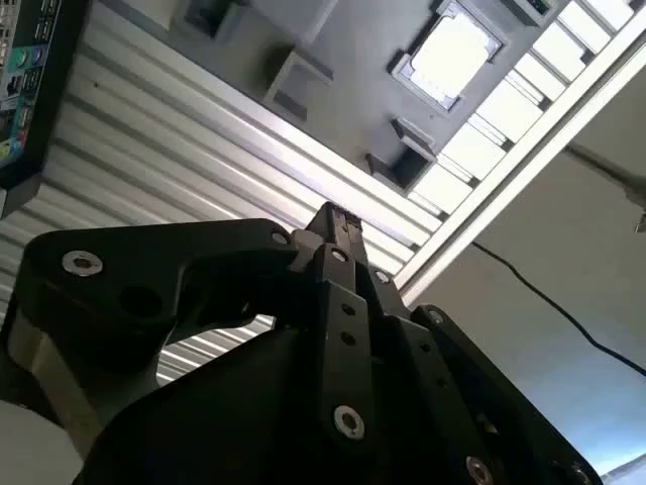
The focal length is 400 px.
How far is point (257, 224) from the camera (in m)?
0.106
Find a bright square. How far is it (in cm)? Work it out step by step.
Position in the image: (451, 56)
Opposite edges: (427, 38), (474, 75)
Apparent size = sqrt((474 - 427)^2 + (75 - 38)^2) = 60 px
Physical size ≈ 4.2 cm
Depth = focal length * physical size / apparent size = 400 * 4.2 / 60 = 28.0 cm
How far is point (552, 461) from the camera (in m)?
0.078
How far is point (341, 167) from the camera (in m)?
0.335
